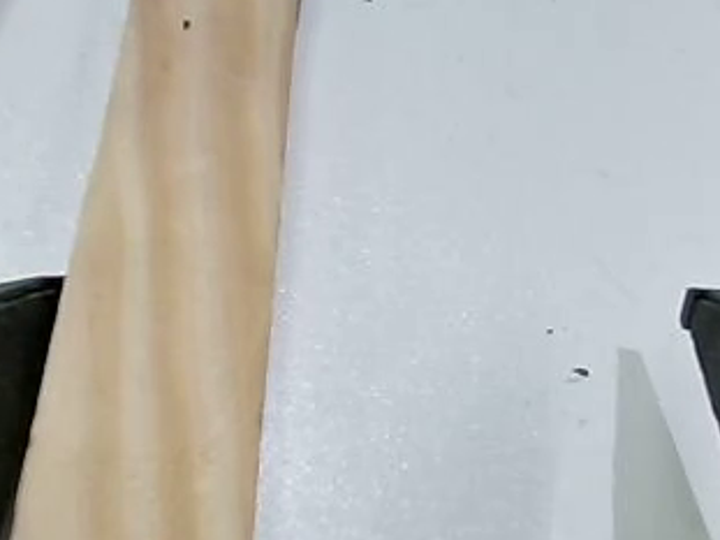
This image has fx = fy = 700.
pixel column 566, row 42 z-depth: 13.4 cm.
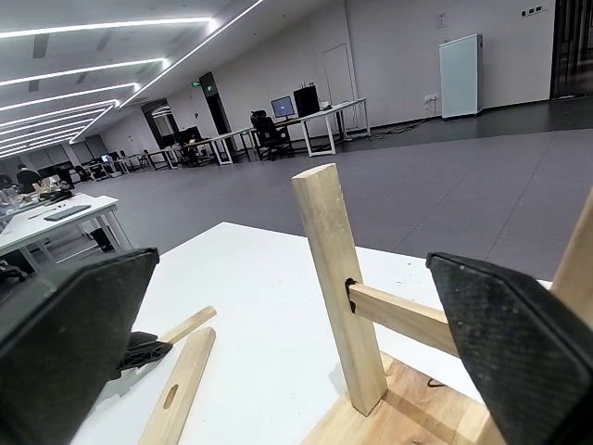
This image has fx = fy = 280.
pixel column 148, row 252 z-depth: 9.1 cm.
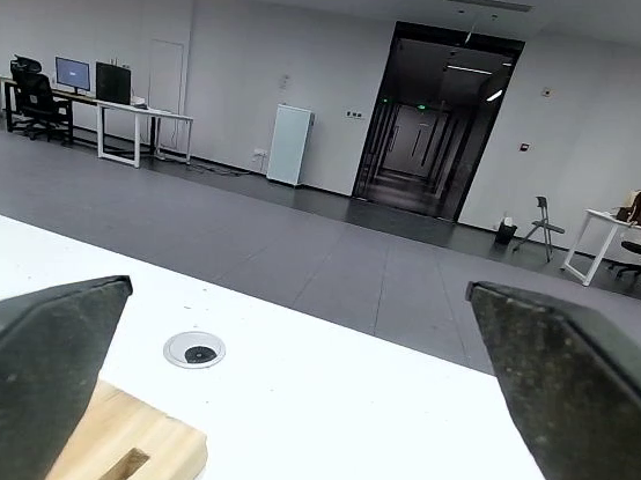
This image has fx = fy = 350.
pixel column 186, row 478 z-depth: 20.1 cm.
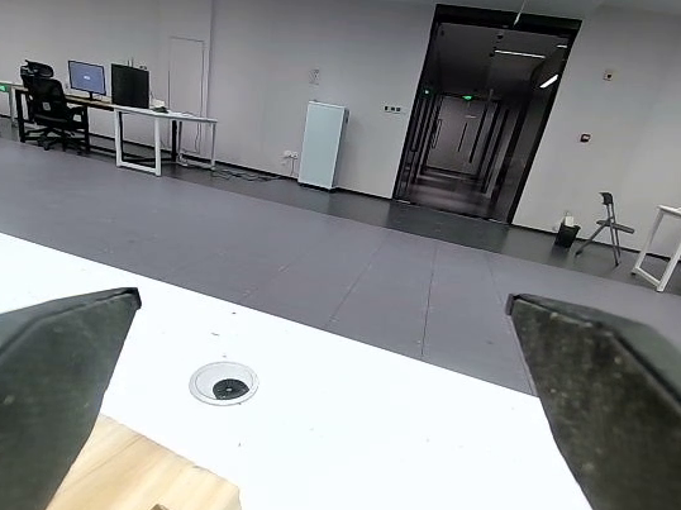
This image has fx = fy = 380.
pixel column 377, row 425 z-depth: 31.1 cm.
